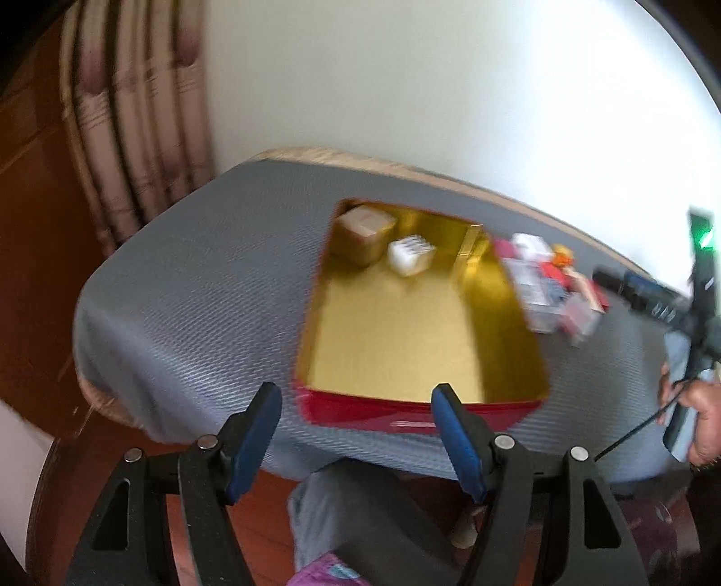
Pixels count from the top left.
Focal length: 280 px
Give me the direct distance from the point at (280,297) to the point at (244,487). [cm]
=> 21.0 centimeters
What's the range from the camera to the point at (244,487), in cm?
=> 6.4 centimeters
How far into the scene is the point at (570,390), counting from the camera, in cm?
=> 22.3 centimeters
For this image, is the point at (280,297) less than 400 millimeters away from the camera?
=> Yes
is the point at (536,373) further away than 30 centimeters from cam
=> No
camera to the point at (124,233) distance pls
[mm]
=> 510 millimeters
